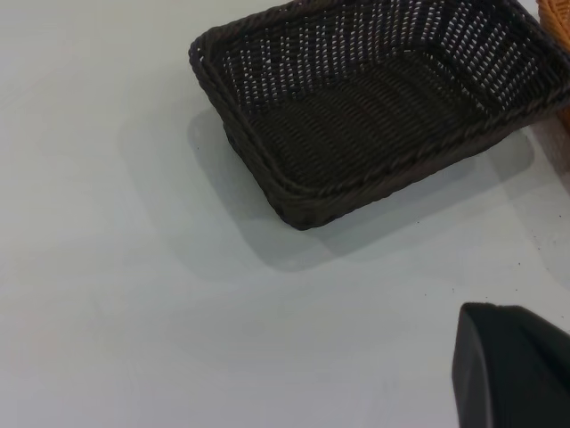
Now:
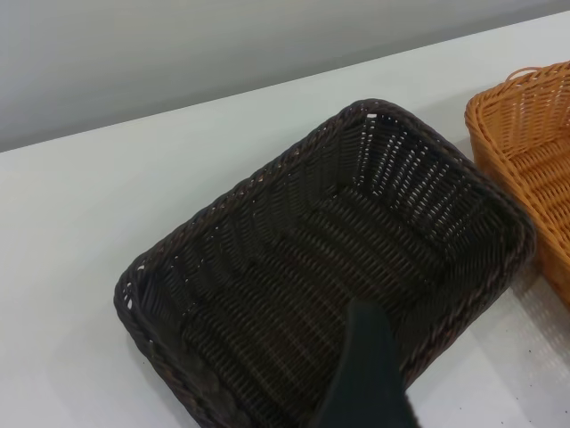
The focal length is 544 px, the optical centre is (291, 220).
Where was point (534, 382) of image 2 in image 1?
[559, 241]
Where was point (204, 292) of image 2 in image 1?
[262, 102]
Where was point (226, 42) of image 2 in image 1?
out of view
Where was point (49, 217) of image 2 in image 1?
[143, 35]
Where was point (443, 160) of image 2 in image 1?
[507, 16]
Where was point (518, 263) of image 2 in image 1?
[562, 96]
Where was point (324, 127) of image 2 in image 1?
out of view
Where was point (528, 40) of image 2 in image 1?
out of view
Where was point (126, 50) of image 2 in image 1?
out of view
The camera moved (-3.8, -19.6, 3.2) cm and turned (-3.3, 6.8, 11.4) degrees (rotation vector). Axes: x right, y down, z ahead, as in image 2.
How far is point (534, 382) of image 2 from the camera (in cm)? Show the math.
Match in image 1: (559, 241)
Lens distortion: small
With the camera's turn undone = (559, 241) rotated by (3.3, -6.8, -11.4) degrees = (480, 165)
Shift in y = 165 - 382 = -217 px
Pixels from centre = 165 - 220 = -55 px
Depth = (focal length × move down - pixels from centre × move ahead) / shift = (544 × (-19.6) - (-55) × 3.2) / (-217) = (-10662.4 - (-176)) / (-217) = -10486.4 / (-217) = 48.3 cm
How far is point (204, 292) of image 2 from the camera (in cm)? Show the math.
Match in image 1: (262, 102)
Lens distortion: small
With the camera's turn undone = (262, 102) rotated by (3.3, -6.8, -11.4) degrees = (169, 82)
Shift in y = 82 - 292 = -210 px
Pixels from centre = 82 - 220 = -138 px
Depth = (focal length × move down - pixels from centre × move ahead) / shift = (544 × (-19.6) - (-138) × 3.2) / (-210) = (-10662.4 - (-441.6)) / (-210) = -10220.8 / (-210) = 48.7 cm
